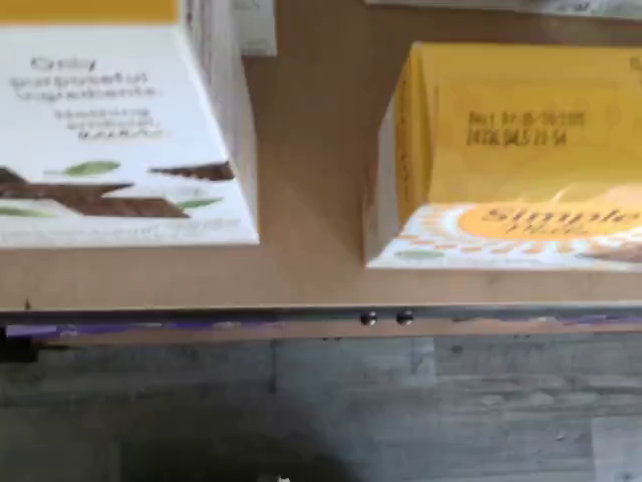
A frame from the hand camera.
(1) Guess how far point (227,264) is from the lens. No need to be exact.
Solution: approx. 11 inches
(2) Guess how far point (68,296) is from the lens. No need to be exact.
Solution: approx. 11 inches
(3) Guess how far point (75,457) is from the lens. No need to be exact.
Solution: approx. 38 inches
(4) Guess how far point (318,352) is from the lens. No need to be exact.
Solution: approx. 39 inches
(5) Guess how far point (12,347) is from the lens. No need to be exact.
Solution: approx. 34 inches
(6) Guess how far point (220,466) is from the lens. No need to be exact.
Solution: approx. 38 inches
